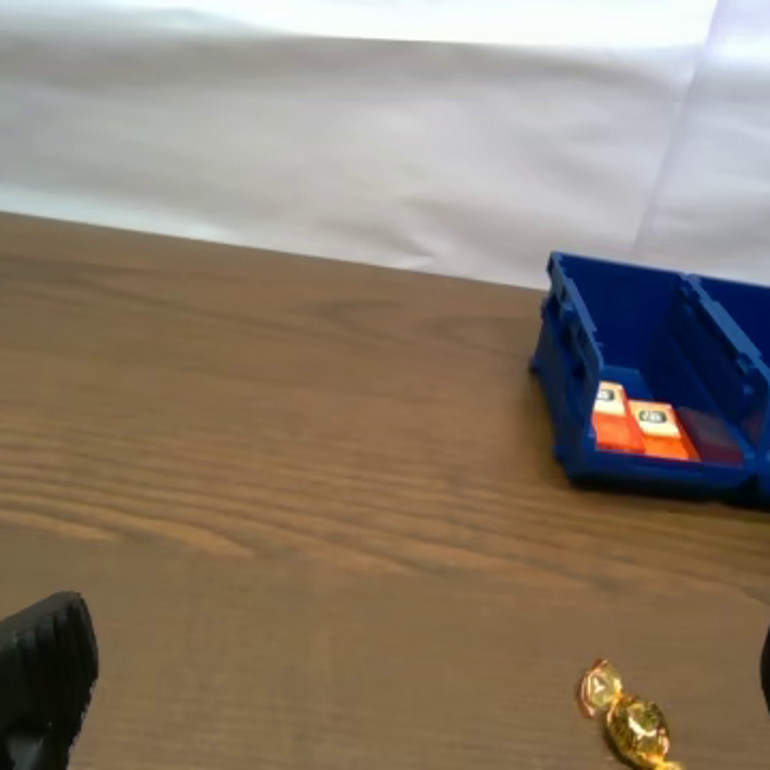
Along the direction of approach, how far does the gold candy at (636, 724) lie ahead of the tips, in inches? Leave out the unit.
4.4

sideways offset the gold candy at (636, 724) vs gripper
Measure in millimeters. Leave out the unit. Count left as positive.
-77

